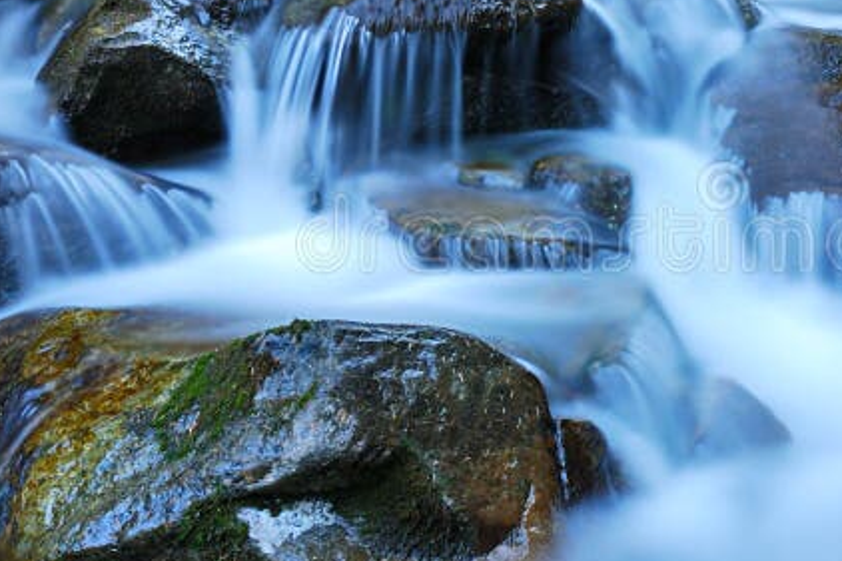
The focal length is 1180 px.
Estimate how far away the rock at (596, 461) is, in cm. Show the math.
Edges: (576, 419), (576, 505)
Physical size ≈ 24.6 cm
Size in pixels = 505 − 419 = 86 px
Distance = focal length × physical size / size in pixels = 1180 × 24.6 / 86 = 337.5 cm
